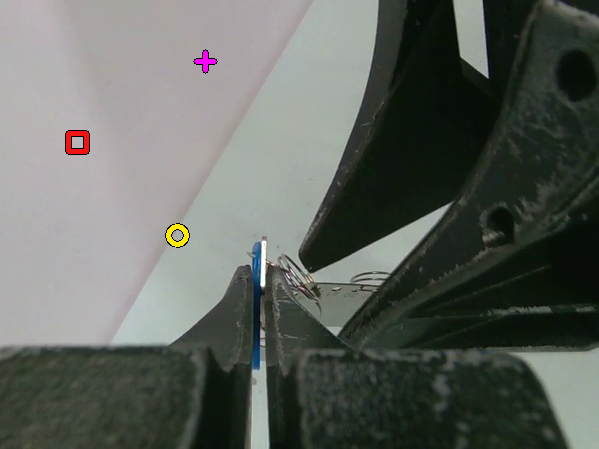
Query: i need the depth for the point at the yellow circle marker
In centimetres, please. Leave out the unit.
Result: 71.0
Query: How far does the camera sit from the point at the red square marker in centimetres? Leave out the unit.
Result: 57.3
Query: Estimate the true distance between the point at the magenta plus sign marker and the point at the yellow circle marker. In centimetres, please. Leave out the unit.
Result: 30.4
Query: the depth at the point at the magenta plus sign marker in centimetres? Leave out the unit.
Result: 66.7
